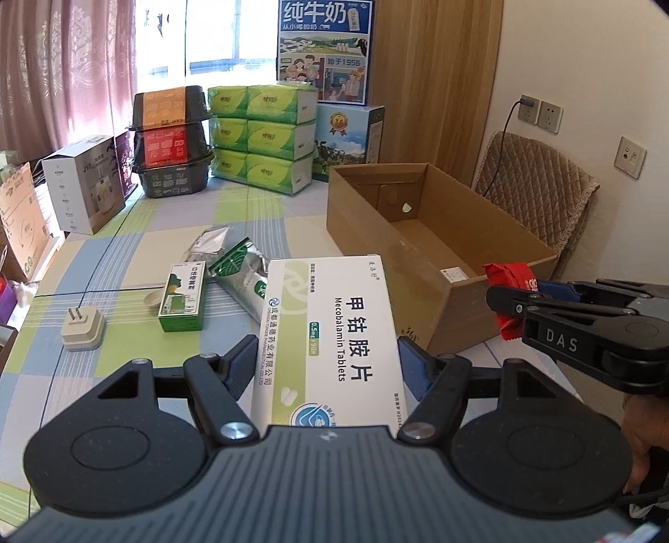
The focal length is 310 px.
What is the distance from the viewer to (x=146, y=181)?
624mm

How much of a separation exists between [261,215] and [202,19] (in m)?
1.48

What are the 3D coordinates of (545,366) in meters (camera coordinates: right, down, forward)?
(0.303, 0.141, 0.342)

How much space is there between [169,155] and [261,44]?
1298mm

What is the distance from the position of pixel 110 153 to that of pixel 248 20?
4.523ft

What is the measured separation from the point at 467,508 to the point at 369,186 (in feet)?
1.83

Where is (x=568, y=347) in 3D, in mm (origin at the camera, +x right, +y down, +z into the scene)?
(110, 38, 108)

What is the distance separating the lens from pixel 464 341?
35.1 centimetres

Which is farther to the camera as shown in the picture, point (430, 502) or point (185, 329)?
point (185, 329)

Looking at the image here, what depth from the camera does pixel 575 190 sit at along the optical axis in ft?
1.98

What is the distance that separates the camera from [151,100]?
0.53 metres

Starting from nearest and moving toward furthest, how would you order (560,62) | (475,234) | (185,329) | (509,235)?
(185,329) < (509,235) < (475,234) < (560,62)

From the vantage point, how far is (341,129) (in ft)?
2.24

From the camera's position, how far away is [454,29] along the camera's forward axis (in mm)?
694

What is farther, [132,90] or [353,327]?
[132,90]

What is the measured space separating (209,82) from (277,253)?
1492mm

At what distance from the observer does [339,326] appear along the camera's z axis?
153mm

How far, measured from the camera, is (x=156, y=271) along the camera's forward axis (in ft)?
1.51

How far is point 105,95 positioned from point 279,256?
1.44 m

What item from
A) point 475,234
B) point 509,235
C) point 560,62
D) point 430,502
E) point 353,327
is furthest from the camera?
point 560,62

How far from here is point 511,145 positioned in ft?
2.62

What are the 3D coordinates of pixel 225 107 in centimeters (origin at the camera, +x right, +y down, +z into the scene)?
(-24.3, -37.4, 64.2)

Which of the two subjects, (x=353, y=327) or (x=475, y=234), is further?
(x=475, y=234)
